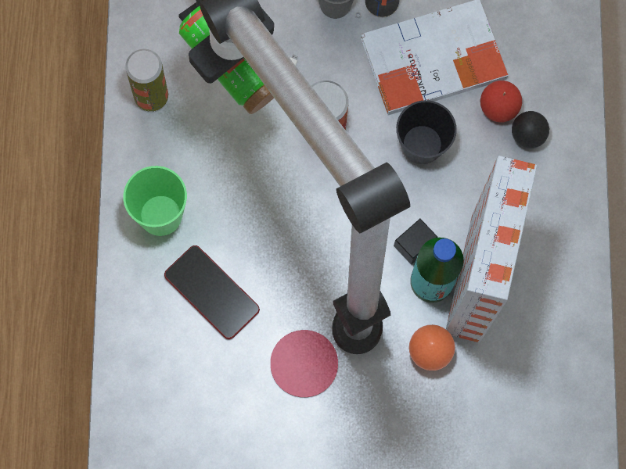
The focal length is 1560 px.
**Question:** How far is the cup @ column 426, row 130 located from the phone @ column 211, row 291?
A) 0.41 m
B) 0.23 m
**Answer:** A)

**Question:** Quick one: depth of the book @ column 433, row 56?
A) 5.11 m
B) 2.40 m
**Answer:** B)

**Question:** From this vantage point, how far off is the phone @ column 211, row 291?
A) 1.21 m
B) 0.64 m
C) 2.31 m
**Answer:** C)

